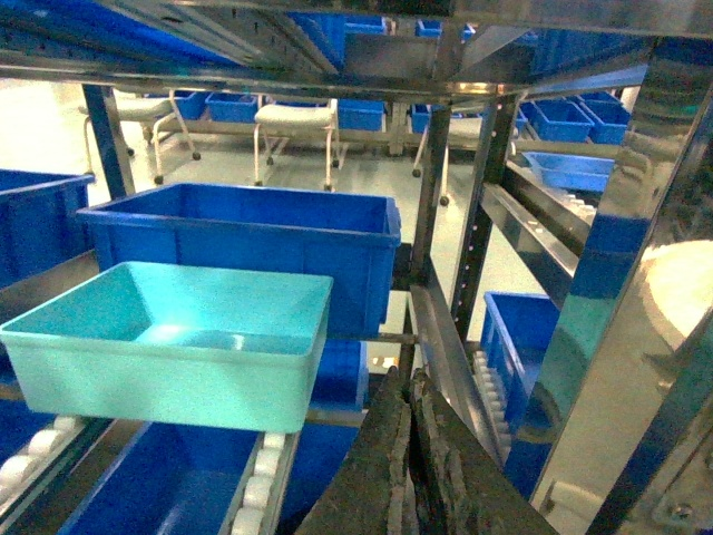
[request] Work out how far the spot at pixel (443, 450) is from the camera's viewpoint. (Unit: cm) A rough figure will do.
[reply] 8 centimeters.
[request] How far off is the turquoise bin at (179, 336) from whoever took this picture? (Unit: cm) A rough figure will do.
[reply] 67 centimeters.
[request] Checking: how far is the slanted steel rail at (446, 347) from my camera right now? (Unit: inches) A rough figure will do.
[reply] 25 inches.
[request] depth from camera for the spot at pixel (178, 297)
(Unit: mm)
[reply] 678 millimeters.
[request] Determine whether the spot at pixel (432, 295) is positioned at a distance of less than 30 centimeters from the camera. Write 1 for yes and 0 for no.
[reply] 0
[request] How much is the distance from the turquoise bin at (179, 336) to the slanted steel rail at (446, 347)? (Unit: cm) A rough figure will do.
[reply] 39 centimeters.
